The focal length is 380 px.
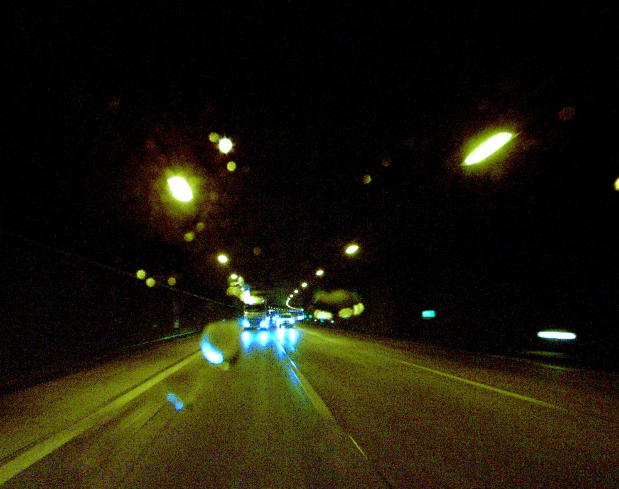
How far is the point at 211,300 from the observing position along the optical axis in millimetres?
44587

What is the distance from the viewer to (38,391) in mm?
7705

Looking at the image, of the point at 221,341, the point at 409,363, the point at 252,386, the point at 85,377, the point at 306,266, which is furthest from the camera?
the point at 306,266

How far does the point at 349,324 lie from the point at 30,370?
35.4 metres

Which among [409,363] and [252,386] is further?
[409,363]

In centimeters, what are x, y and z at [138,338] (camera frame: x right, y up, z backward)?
(-893, -475, -1836)

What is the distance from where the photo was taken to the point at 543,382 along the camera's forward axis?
9330mm

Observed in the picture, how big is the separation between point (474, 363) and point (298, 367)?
5.87 metres

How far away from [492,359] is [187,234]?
475 inches

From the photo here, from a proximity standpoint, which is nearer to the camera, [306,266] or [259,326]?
[306,266]

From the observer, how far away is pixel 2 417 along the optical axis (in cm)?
553

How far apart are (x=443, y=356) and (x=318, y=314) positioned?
54712mm

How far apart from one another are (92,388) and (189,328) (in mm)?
24616

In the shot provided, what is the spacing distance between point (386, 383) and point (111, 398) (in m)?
6.34

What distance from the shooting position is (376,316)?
1266 inches

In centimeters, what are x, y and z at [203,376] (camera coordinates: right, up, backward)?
(-292, -359, -978)

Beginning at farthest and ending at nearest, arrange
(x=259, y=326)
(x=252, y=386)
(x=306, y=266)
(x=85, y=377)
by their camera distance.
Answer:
(x=259, y=326) → (x=306, y=266) → (x=85, y=377) → (x=252, y=386)

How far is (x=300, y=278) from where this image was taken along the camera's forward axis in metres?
35.8

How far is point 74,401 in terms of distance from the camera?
22.1ft

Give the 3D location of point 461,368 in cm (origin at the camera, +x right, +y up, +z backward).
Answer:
(463, -378, -1178)

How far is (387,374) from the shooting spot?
34.2ft

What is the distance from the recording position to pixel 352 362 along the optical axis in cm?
1310

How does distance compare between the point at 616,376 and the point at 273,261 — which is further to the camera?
the point at 273,261
